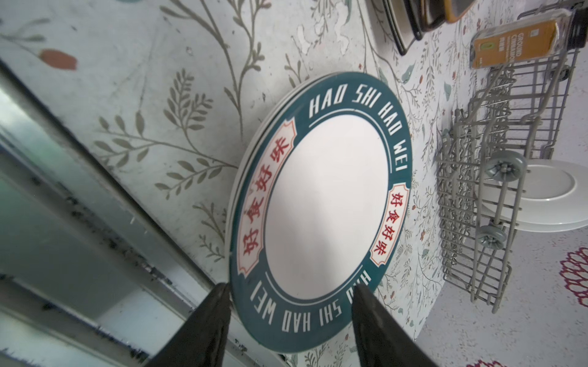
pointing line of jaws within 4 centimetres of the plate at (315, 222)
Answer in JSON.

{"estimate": true}

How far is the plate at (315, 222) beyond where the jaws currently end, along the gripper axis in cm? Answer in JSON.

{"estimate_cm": 5.9}

